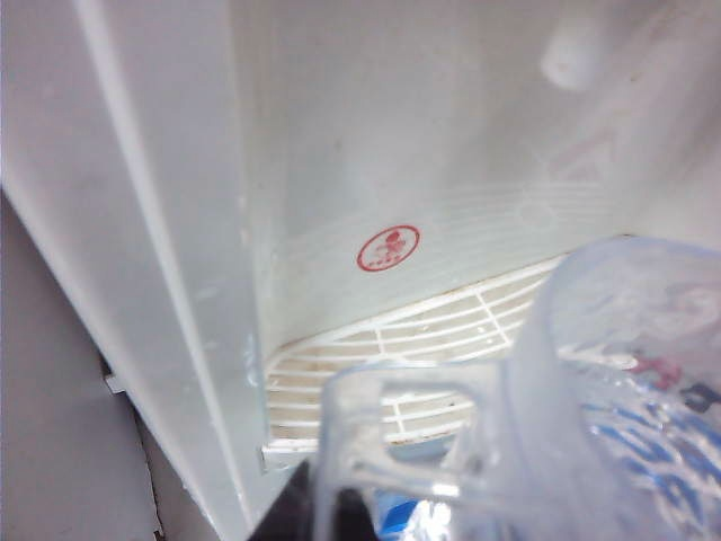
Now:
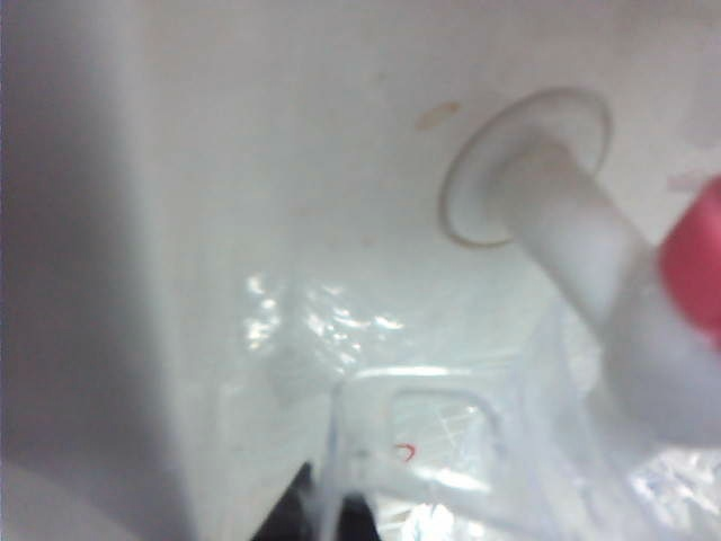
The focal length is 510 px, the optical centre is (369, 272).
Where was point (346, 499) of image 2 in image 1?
on the gripper
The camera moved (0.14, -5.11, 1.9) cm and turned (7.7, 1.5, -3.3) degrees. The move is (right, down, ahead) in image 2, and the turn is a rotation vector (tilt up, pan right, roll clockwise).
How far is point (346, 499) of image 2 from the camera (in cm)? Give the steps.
In image 1: it moves with the camera, so can't triangulate
Estimated depth ≈ 8.5 cm
